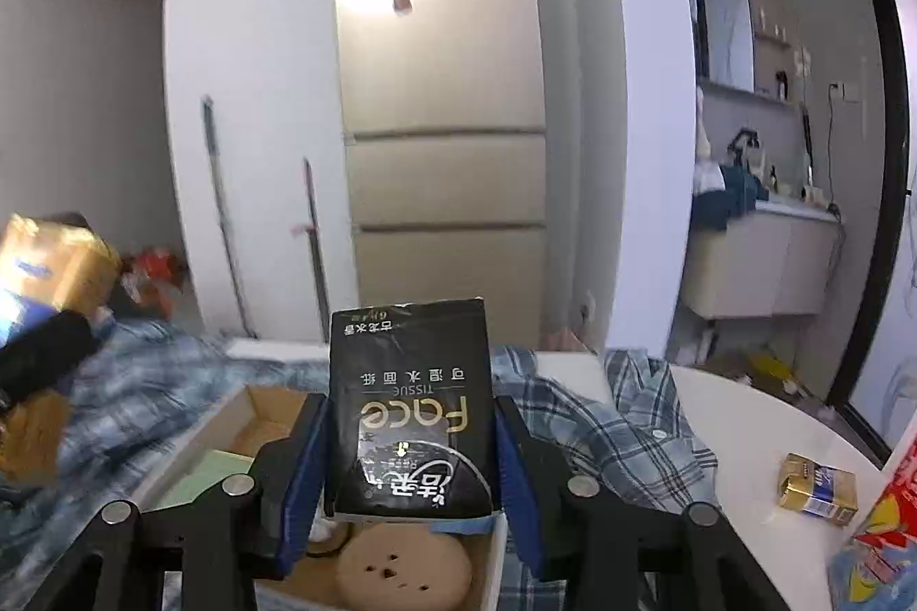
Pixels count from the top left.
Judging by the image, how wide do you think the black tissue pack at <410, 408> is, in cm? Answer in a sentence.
The span of the black tissue pack at <410, 408> from edge to edge is 4.2 centimeters.
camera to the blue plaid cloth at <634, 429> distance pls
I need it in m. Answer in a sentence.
The blue plaid cloth at <634, 429> sits 0.287 meters from the camera.
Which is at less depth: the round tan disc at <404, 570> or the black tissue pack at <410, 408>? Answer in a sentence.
Depth-wise, of the round tan disc at <404, 570> and the black tissue pack at <410, 408>, the nearer is the black tissue pack.
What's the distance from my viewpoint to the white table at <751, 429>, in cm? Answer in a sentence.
The white table at <751, 429> appears at a camera distance of 30.4 centimeters.
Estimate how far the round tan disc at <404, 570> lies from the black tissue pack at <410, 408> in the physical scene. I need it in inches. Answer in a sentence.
Between the black tissue pack at <410, 408> and the round tan disc at <404, 570>, the distance is 6.9 inches.
